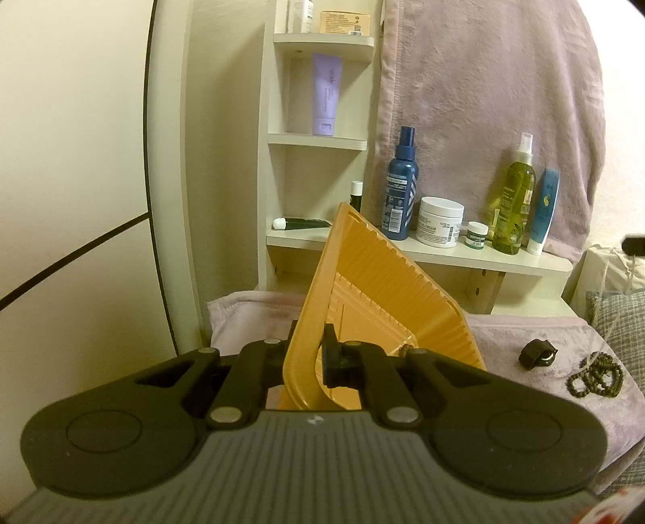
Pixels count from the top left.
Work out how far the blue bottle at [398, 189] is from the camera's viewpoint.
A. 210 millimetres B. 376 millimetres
B

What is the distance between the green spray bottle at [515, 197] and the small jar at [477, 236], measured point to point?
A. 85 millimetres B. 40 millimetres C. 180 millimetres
A

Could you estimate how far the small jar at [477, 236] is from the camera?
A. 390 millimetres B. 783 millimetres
A

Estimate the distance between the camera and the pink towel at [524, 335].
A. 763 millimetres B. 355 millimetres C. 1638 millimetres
B

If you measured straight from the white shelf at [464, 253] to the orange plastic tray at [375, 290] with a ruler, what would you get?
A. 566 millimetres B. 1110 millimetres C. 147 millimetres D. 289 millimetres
C

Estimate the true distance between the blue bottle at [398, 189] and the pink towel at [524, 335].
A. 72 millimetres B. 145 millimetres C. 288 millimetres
C

